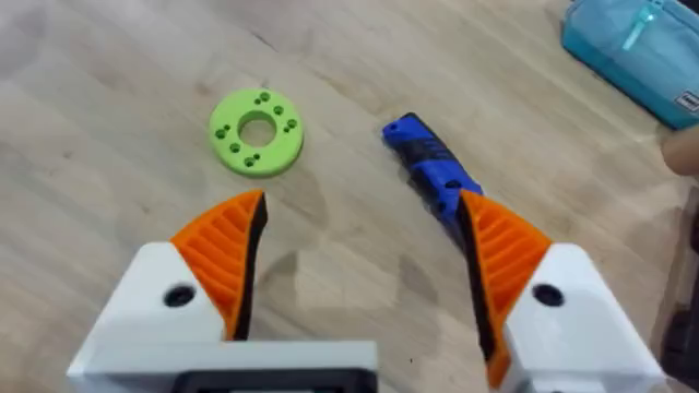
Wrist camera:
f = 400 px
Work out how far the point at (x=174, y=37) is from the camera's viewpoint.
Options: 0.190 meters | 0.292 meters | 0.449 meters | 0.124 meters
0.292 meters
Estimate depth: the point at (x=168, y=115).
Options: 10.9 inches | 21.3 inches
10.9 inches
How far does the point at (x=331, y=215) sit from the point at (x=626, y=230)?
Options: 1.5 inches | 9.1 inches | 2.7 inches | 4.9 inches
9.1 inches
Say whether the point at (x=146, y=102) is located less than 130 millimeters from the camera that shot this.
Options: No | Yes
No
